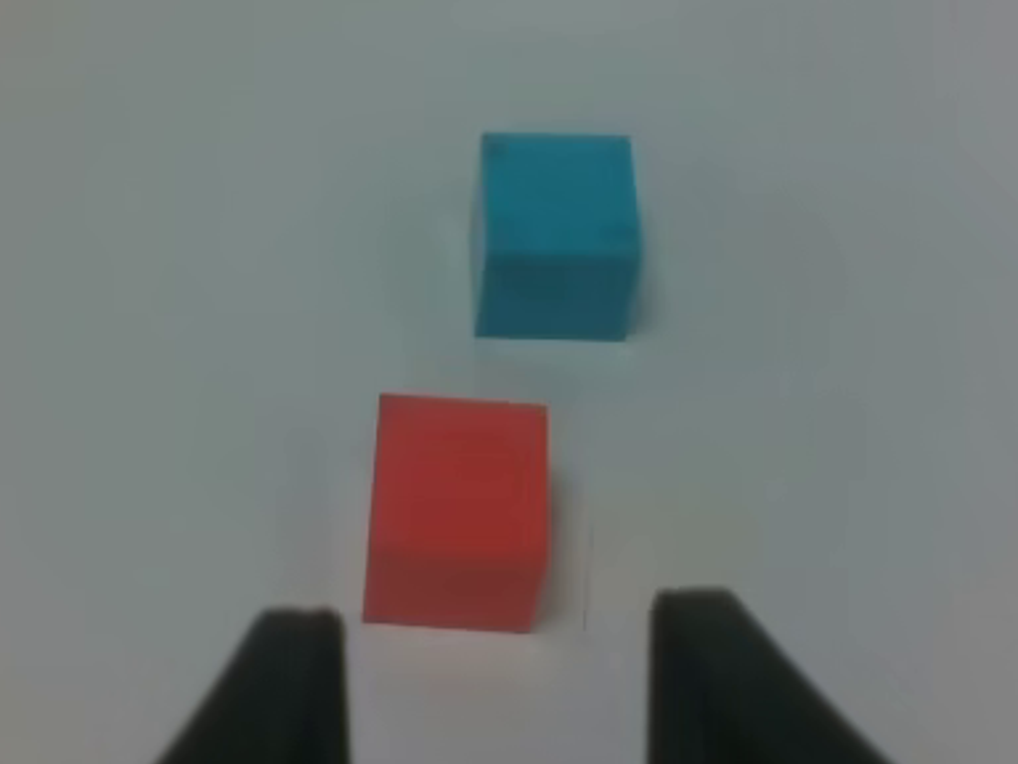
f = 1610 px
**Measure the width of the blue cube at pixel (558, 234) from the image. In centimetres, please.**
around 4.1 cm

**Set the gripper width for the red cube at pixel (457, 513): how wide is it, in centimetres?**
around 4.0 cm

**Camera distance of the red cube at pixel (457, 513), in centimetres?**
around 36.2 cm

